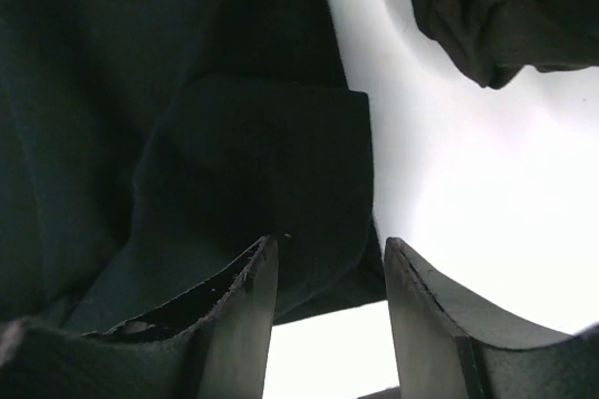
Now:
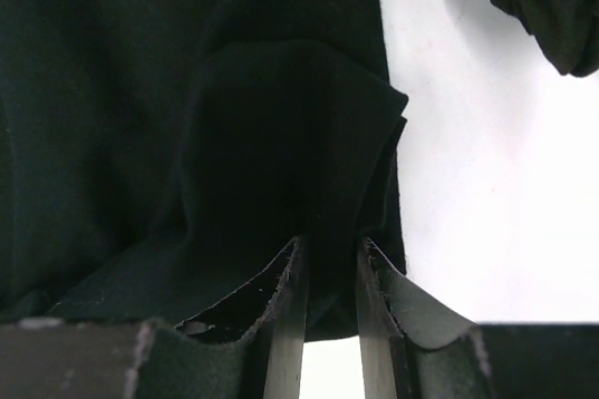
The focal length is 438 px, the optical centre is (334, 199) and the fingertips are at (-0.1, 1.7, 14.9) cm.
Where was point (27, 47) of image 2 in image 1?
[35, 92]
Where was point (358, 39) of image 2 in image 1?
[315, 59]
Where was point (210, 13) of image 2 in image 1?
[187, 45]
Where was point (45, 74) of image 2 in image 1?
[53, 113]
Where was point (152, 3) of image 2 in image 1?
[136, 40]
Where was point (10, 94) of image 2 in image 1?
[26, 133]
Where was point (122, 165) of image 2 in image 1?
[125, 183]
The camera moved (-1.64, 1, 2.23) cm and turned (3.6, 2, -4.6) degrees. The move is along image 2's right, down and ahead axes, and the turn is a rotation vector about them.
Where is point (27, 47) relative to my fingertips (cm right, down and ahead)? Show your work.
Match in image 1: (35, 92)
Lens distortion: small
Without the rotation = (35, 92) rotated by (-3.6, -2, 4.6) degrees = (25, 94)
Shift in y = 94 − 47 = 47 px
Pixels from centre = 94 − 199 = -105 px
Depth = (focal length × move down − pixels from centre × move ahead) / shift = (438 × 1 − (-105) × 2.23) / 47 = (438 − (-234.15)) / 47 = 672.15 / 47 = 14.3 cm
Right of the camera ≈ -10.2 cm
Down from the camera ≈ -5.1 cm
Offset = (right, down, depth) − fingertips = (-10.2, -5.1, 14.3) − (-0.1, 1.7, 14.9) = (-10.1, -6.8, -0.6) cm
Would closing now pinch that exact spot? no
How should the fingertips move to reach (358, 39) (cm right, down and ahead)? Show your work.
Match in image 1: (315, 59)
Lens distortion: small
Without the rotation = (315, 59) rotated by (-3.6, -2, 4.6) degrees = (310, 87)
Shift in x = 310 − 358 = -48 px
Pixels from centre = 310 − 334 = -24 px
Depth = (focal length × move right − pixels from centre × move ahead) / shift = (438 × (-1.64) − (-24) × 2.23) / (-48) = (-718.32 − (-53.52)) / (-48) = -664.8 / (-48) = 13.8 cm
Right of the camera = (x − centre x) × depth / focal length = (358 − 334) × 13.8 / 438 = 0.8 cm
Down from the camera = (y − centre y) × depth / focal length = (39 − 199) × 13.8 / 438 = -5.0 cm
Offset = (right, down, depth) − fingertips = (0.8, -5.0, 13.8) − (-0.1, 1.7, 14.9) = (0.9, -6.7, -1.1) cm
Would closing now pinch that exact spot? no
